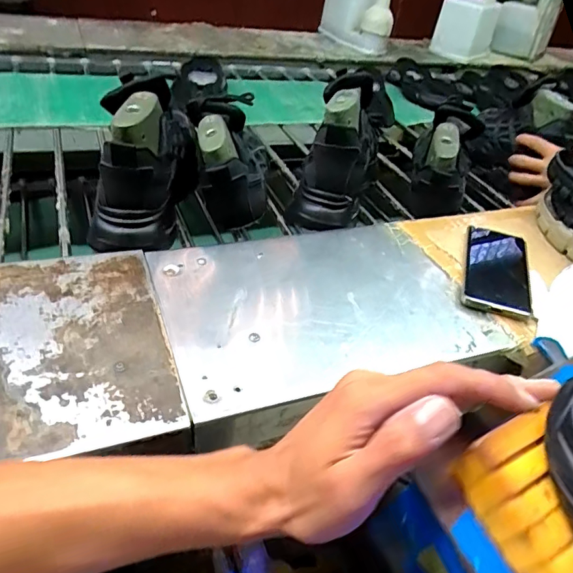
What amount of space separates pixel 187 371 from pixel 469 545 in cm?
26.3

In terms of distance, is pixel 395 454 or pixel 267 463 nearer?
pixel 395 454

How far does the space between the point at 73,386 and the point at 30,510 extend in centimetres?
13.4

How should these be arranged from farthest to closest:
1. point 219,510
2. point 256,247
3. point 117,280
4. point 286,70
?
point 286,70, point 256,247, point 117,280, point 219,510

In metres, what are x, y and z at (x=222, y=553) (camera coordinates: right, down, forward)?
(-0.095, 0.396, 0.719)

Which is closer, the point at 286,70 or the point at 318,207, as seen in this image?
the point at 318,207

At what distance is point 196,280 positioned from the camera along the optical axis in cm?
51.4

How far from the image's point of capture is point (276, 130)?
1459 mm

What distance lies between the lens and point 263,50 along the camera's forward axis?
1.251 metres

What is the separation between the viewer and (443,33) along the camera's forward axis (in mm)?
1436

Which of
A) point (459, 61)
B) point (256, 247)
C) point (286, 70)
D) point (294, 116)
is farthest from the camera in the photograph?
point (459, 61)

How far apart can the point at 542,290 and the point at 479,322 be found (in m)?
0.103

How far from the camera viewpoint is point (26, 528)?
0.254 metres

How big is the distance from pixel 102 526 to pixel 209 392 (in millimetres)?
152

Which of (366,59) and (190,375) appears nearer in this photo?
(190,375)

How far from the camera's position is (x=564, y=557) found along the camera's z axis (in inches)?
8.06

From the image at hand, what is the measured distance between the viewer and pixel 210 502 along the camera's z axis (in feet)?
0.861

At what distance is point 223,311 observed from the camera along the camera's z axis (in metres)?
0.477

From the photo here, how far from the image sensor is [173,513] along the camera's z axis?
26.0 cm

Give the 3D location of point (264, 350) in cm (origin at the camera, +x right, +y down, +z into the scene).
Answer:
(-2.0, 5.9, 44.9)

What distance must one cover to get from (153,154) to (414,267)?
32.6 centimetres

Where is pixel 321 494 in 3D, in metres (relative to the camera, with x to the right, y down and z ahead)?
(0.017, 0.099, 0.230)

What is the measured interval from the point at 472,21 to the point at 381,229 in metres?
1.105
